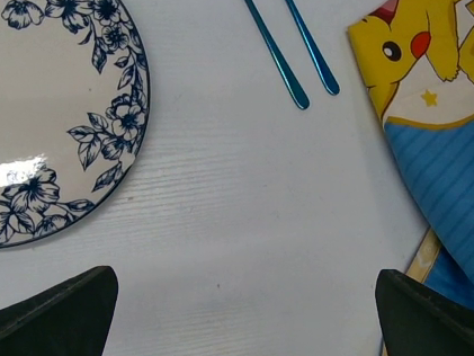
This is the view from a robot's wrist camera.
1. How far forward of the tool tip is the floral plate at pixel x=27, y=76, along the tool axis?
19.3 cm.
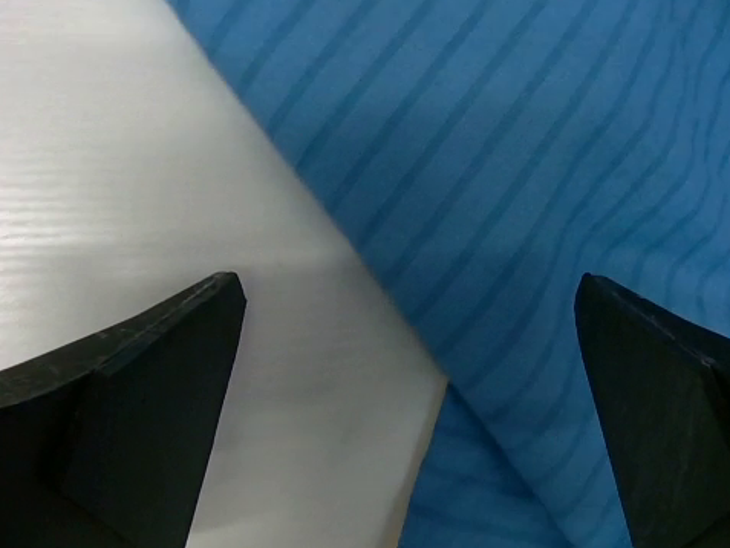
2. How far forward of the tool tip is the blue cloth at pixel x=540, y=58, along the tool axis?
6.0 cm.
